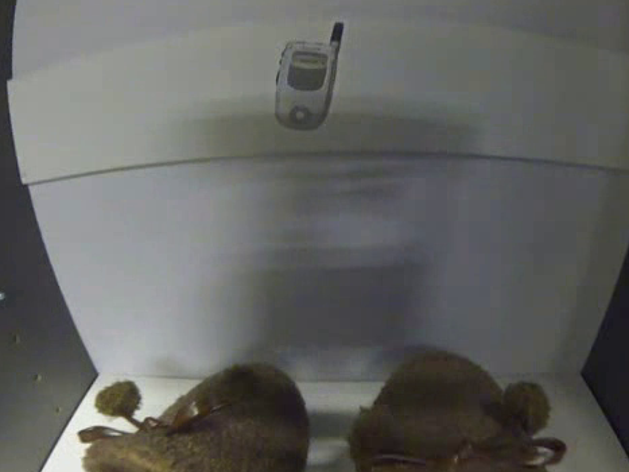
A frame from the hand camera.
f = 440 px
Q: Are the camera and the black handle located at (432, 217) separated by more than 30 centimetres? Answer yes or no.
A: Not visible.
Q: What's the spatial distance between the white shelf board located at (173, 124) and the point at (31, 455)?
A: 21.1 centimetres.
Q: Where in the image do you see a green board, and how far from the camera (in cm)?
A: Not in the image.
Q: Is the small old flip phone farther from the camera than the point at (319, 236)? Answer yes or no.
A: No.
